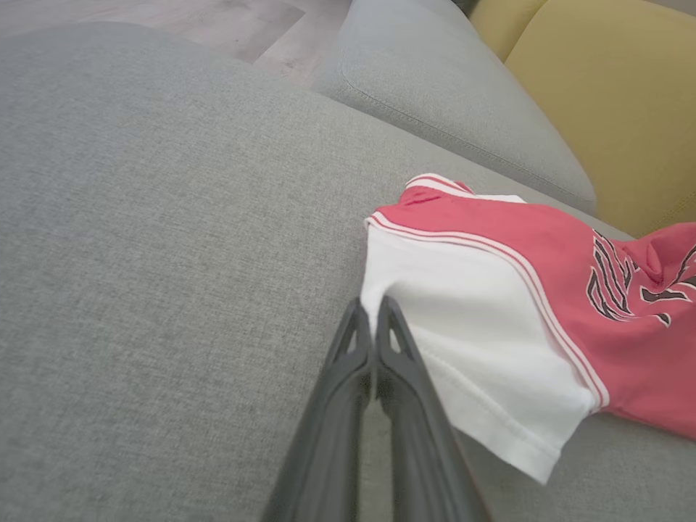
Q: Which has the larger distance to the camera, the point at (54, 225) or the point at (365, 212)?
A: the point at (365, 212)
Q: Which of the point at (89, 43) or the point at (278, 396) is the shorter distance from the camera?
A: The nearer one is the point at (278, 396).
Q: distance the point at (89, 43) and the point at (586, 27)
A: Roughly 1205 mm.
Q: Between the point at (586, 27) and the point at (507, 62), what's closest to the camera?
A: The point at (586, 27) is closer to the camera.
